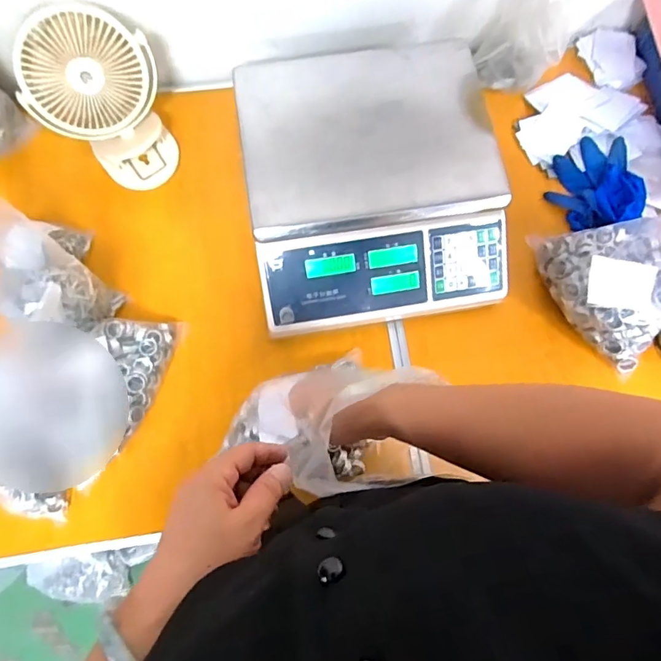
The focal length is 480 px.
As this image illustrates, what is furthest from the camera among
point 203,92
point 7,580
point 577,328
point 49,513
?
point 7,580

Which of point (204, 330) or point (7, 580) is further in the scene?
point (7, 580)

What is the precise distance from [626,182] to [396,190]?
30.9 centimetres

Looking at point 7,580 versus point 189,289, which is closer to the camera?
point 189,289

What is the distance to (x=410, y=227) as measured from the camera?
0.542 metres

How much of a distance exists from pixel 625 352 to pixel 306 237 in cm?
40.0

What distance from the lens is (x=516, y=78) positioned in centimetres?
66.2

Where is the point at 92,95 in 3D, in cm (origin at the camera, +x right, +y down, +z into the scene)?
(-27.3, -26.9, 55.2)

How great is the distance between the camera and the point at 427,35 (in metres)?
0.648

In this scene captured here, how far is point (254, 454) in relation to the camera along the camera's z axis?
341 mm

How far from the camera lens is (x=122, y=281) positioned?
606 millimetres

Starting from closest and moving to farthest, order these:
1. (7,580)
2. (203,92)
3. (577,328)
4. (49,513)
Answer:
(49,513) < (577,328) < (203,92) < (7,580)

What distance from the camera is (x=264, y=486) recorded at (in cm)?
32.6

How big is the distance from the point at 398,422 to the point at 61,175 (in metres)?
0.563

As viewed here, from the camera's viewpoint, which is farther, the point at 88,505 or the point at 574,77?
the point at 574,77

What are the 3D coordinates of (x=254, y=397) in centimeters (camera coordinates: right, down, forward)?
(-8.6, 7.5, 54.2)

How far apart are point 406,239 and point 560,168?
271 millimetres

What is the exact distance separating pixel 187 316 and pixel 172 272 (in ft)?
0.198

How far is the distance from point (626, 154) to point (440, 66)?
0.274m

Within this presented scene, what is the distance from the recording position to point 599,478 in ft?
0.942

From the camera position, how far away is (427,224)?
1.775 ft

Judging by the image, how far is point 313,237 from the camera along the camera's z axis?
0.537 metres

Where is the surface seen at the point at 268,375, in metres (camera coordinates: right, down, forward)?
(-0.075, 0.055, 0.582)
